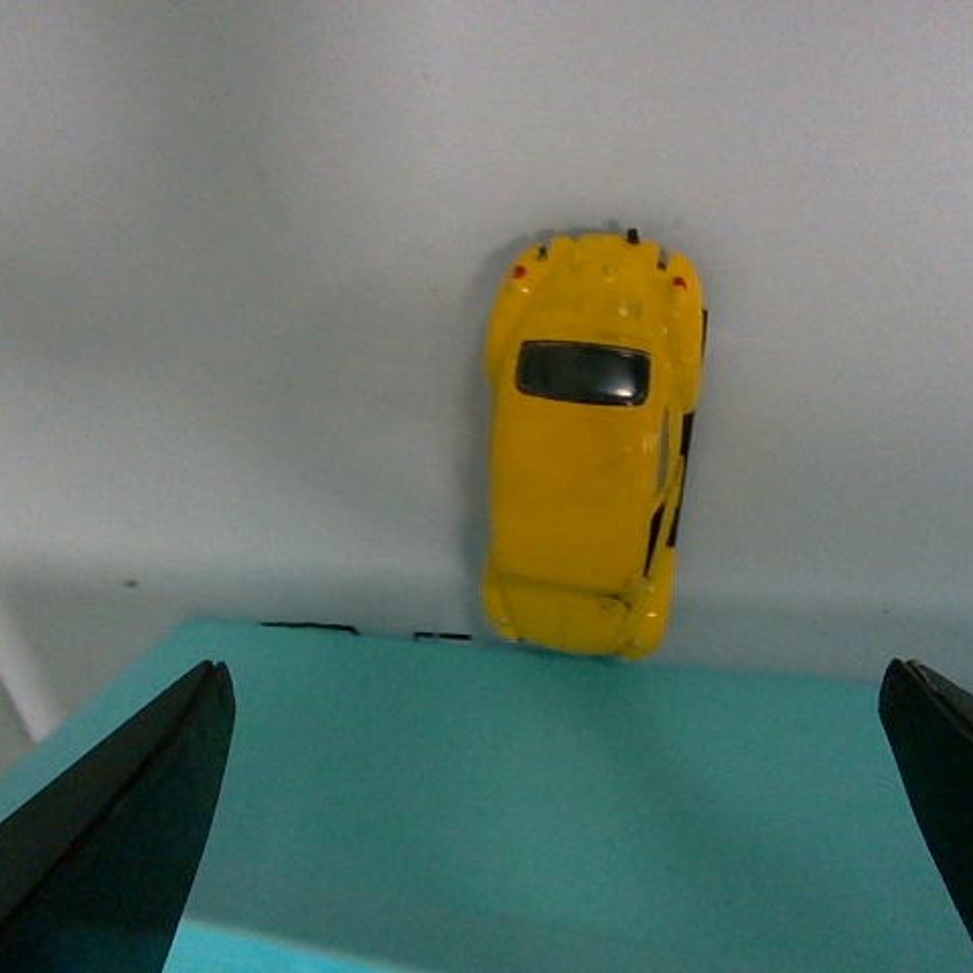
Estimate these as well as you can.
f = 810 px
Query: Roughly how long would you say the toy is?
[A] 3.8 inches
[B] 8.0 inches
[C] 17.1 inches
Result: [A]
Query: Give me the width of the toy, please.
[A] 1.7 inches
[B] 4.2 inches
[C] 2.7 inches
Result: [A]
